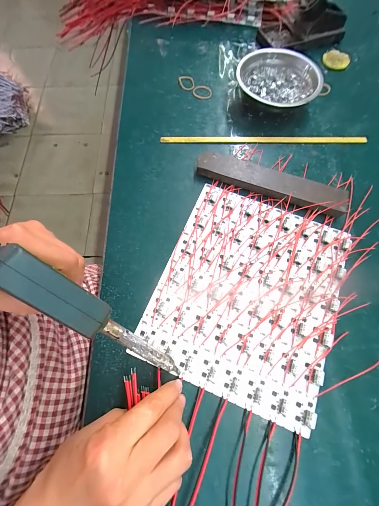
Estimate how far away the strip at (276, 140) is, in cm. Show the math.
Edges: (160, 140), (367, 140)
Real span ≈ 31.5 cm
Span in the image = 367 - 160 = 207 px
Focal length ≈ 230 px
Depth = focal length × real span / span in the image = 230 × 31.5 / 207 = 35.0 cm
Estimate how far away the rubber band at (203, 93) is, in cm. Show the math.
Edges: (192, 92), (212, 92)
Real span ≈ 3.4 cm
Span in the image = 212 - 192 = 20 px
Depth = focal length × real span / span in the image = 230 × 3.4 / 20 = 39.1 cm
